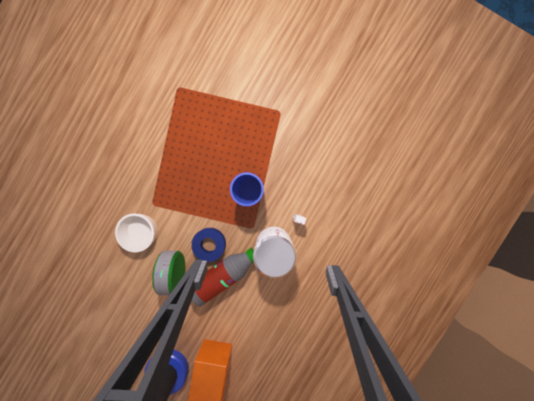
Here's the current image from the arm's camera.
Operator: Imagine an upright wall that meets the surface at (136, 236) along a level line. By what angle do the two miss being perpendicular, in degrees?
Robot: 1°
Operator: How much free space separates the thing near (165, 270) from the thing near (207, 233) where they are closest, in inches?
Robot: 0.8 inches
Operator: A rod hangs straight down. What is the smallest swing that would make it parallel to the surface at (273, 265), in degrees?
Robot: 90°
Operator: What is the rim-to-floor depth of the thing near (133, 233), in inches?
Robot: 1.1 inches
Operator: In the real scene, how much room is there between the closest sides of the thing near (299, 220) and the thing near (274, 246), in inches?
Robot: 1.1 inches
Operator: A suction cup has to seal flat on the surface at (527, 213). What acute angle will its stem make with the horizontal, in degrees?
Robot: 0°
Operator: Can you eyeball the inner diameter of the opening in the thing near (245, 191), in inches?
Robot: 2.0 inches
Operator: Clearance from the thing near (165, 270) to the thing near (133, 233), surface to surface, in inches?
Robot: 1.2 inches
